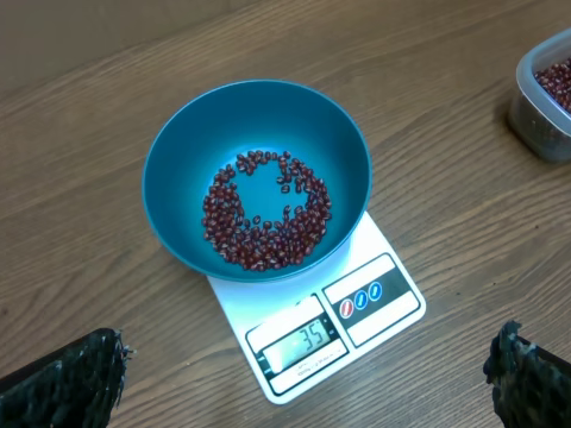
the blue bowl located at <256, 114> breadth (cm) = 16.5
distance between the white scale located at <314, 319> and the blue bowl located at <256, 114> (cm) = 18.2
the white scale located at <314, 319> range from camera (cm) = 32.0
